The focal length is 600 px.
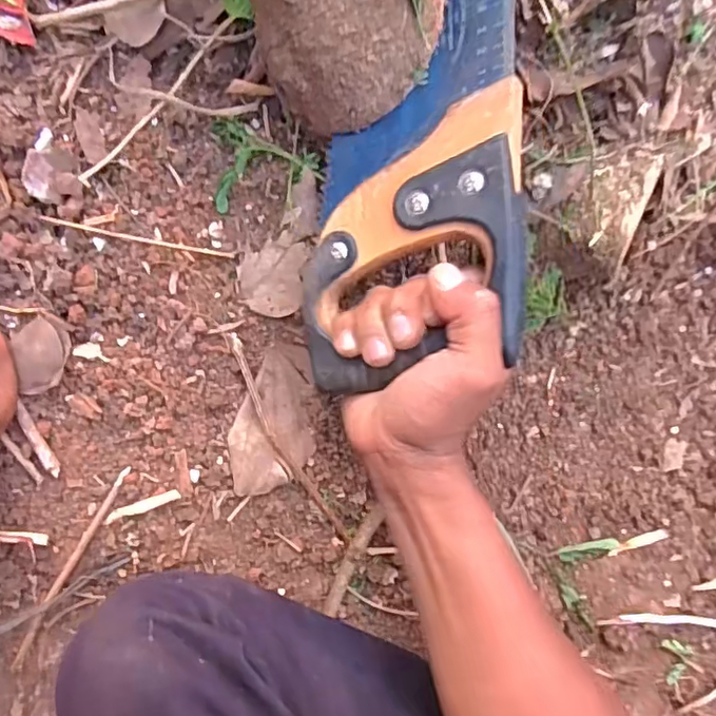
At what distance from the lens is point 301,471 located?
384 millimetres

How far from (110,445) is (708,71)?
1.384ft

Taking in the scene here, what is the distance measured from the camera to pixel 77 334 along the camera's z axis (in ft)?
1.17

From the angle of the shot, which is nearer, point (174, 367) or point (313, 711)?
point (313, 711)

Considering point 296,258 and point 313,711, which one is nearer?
point 313,711

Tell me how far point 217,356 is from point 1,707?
279 mm

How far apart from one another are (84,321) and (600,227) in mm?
295

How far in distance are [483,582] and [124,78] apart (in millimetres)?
351

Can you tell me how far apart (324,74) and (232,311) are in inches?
5.40

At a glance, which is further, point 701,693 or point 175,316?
point 701,693

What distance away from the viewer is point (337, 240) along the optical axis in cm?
33.2

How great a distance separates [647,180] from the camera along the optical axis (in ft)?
1.20

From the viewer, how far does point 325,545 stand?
39.0 cm

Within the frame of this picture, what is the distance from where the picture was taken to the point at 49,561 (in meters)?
0.35

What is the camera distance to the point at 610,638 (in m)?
0.41

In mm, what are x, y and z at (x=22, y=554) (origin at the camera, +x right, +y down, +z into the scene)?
(-215, 125, 342)

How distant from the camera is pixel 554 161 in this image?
0.37 m

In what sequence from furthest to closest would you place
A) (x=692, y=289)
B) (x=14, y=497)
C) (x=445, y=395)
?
(x=692, y=289)
(x=14, y=497)
(x=445, y=395)

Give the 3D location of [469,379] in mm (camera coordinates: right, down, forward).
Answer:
(48, 12, 288)

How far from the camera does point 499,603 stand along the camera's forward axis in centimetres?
31.0

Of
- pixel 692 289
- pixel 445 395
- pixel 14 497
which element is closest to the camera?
pixel 445 395

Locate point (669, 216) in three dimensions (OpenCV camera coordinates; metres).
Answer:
(0.178, -0.079, 0.408)

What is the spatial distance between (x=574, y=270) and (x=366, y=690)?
26.6 centimetres
